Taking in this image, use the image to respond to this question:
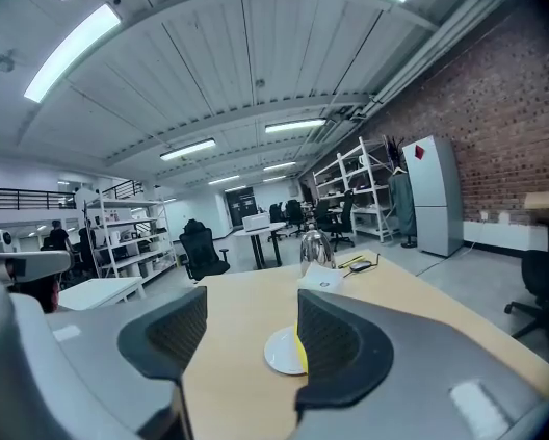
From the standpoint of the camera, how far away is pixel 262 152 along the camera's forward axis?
419.4 centimetres

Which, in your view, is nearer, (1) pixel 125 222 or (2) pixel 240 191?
(1) pixel 125 222

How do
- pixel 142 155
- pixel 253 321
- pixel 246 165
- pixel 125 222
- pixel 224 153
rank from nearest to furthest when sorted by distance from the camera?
pixel 253 321, pixel 125 222, pixel 142 155, pixel 224 153, pixel 246 165

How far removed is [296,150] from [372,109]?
264.3 centimetres

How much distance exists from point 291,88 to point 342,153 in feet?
9.128

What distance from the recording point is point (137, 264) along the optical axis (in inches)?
93.42

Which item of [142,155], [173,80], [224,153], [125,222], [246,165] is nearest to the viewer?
[173,80]

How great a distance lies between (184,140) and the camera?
8.844 feet

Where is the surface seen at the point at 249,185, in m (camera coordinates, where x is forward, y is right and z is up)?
(5.137, -0.846, 1.158)

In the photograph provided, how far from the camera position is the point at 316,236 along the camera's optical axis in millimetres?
653

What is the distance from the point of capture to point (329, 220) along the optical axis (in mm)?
3404

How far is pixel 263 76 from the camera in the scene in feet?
5.479

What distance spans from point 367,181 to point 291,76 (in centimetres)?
278.2

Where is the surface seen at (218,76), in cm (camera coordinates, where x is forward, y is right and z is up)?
(145.8, -64.8, 181.8)

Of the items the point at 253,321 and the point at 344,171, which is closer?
the point at 253,321

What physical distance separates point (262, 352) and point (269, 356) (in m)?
0.046

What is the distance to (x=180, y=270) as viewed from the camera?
3.421 meters

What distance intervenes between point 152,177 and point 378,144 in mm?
5875

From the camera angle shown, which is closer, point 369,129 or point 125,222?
point 125,222

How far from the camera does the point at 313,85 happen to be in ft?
6.732

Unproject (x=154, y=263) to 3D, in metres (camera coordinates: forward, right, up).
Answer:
(2.931, -2.722, -1.048)

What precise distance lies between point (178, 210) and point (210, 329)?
539.2cm

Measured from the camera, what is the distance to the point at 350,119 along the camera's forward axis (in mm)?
2836
